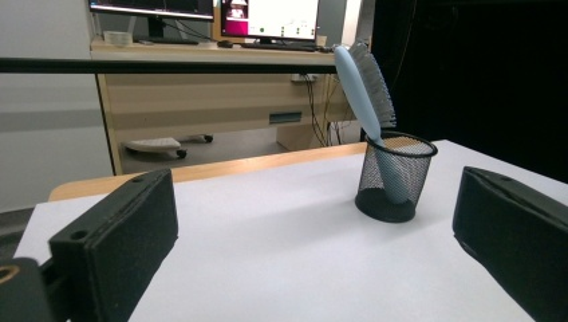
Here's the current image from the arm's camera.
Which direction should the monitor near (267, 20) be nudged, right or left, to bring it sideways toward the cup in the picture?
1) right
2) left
1)

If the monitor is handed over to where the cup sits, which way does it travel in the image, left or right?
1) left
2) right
2)

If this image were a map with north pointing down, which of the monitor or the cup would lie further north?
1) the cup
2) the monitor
1)

